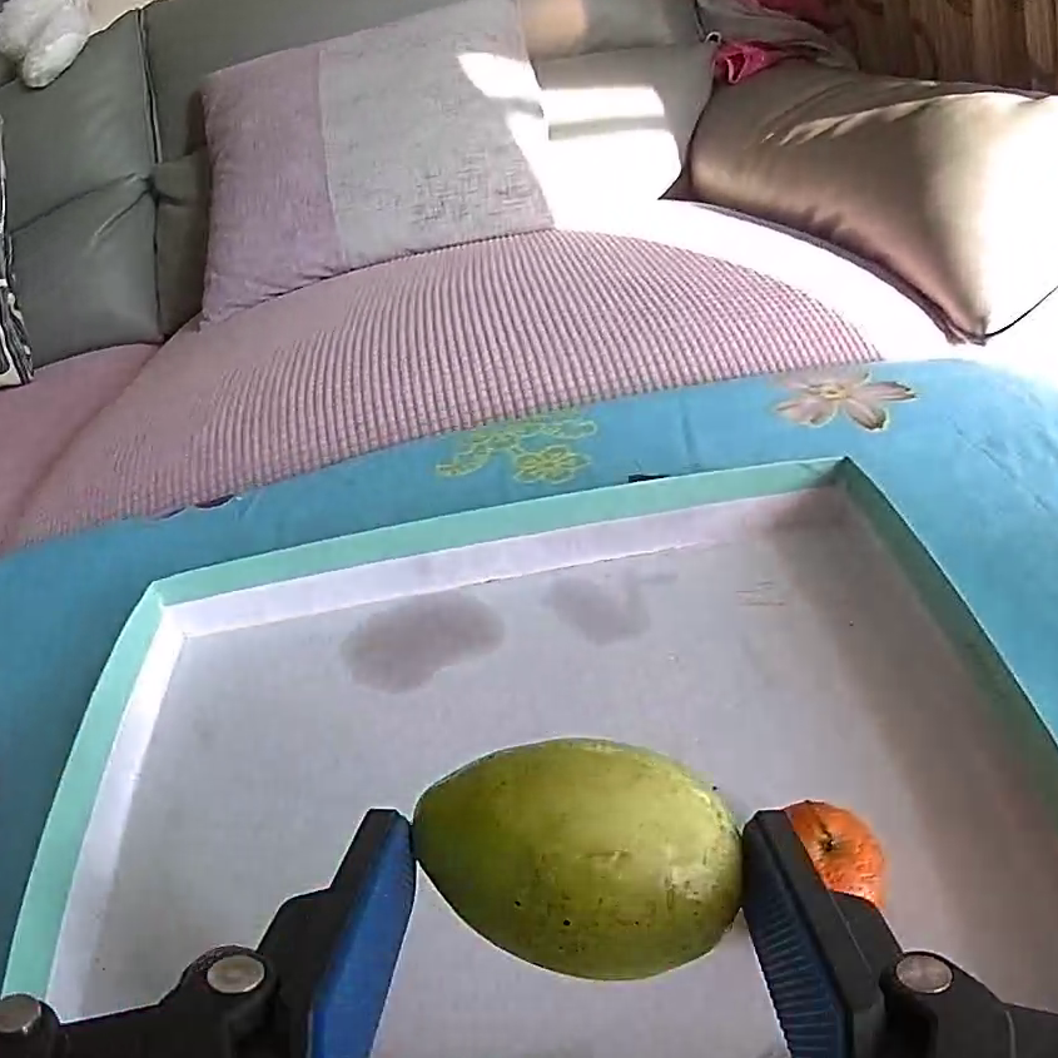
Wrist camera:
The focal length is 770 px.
- To grasp the large green fruit, what opening width is needed (meters)? Round it. Format: JSON
- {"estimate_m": 0.05}
- What's the straight distance from the small orange seen at (839, 848) over to the large green fruit seen at (579, 859) (meters)? Round it. Format: JSON
- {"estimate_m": 0.09}
